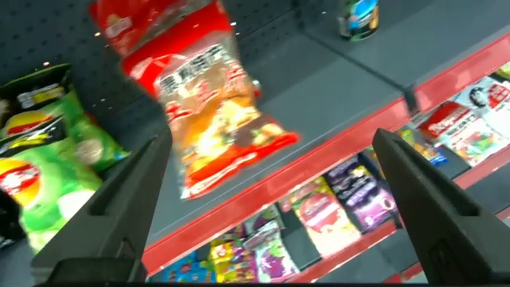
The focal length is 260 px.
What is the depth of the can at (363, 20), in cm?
44.0
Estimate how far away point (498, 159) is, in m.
0.664
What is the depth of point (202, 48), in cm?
39.3
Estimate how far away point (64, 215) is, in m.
0.395
